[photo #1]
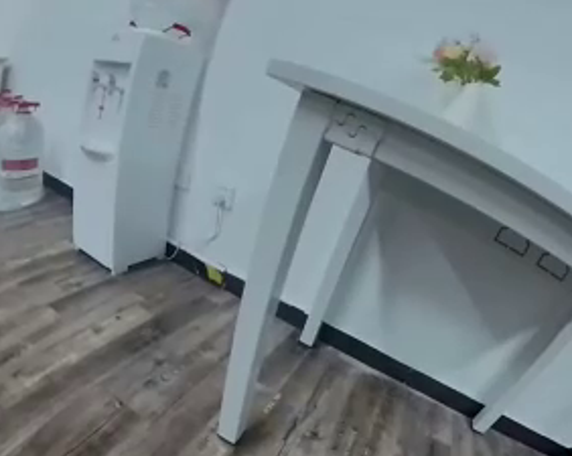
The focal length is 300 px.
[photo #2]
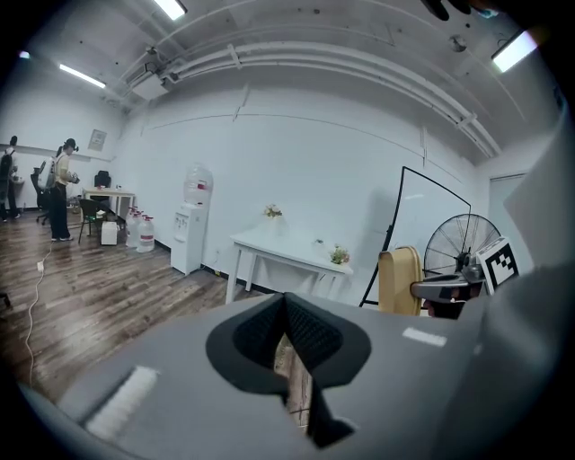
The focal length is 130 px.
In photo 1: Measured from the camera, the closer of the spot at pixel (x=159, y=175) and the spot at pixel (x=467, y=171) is the spot at pixel (x=467, y=171).
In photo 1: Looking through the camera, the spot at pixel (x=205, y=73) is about 47.4 inches away.
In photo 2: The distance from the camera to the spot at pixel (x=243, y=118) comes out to 56.3 inches.
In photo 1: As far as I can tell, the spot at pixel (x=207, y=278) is 52.0 inches from the camera.
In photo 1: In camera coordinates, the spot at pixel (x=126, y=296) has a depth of 42.9 inches.
